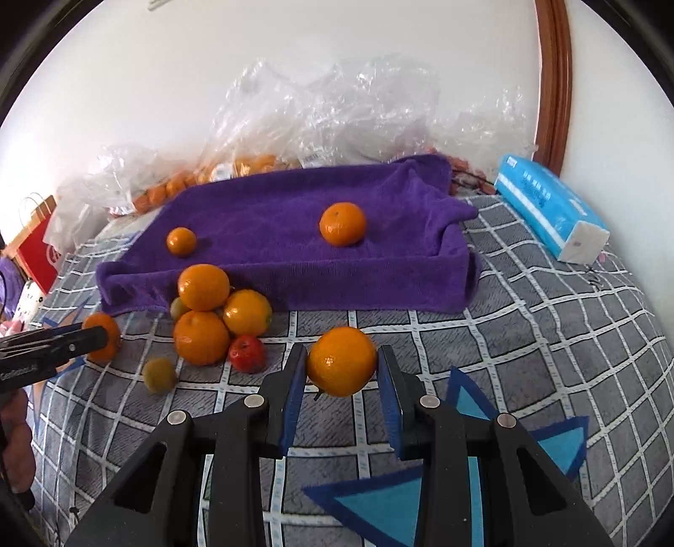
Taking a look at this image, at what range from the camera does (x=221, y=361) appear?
0.158 meters

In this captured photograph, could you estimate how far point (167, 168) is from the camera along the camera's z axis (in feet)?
1.242

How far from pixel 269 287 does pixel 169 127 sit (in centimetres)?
52.3

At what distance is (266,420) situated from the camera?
69mm

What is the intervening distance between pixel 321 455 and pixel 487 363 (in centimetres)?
11.2

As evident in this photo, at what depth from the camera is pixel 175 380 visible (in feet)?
0.471

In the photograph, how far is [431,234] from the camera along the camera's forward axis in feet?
0.689

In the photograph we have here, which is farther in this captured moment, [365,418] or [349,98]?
[349,98]

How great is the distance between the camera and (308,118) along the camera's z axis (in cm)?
33.9

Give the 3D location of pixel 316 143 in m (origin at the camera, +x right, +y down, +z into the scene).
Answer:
(-0.036, -0.208, 0.333)

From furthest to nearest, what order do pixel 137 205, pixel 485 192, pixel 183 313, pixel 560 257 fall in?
pixel 137 205 → pixel 485 192 → pixel 560 257 → pixel 183 313

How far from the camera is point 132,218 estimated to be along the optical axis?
1.209ft

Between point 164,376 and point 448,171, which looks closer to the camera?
point 164,376

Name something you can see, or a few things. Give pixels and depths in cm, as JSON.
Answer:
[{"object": "blue tissue pack", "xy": [548, 208], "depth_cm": 20.3}, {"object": "checked grey cover", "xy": [527, 320], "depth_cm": 14.7}, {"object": "purple towel", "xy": [274, 236], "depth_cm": 25.4}, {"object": "small yellow-green fruit", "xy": [159, 375], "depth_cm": 13.3}, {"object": "small red fruit", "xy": [247, 354], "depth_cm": 14.6}]

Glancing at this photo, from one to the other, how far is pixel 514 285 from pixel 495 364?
0.085 m

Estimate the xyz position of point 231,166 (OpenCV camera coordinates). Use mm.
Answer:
(-183, -201, 370)

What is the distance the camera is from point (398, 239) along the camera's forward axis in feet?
0.783

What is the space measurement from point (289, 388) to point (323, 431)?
61mm
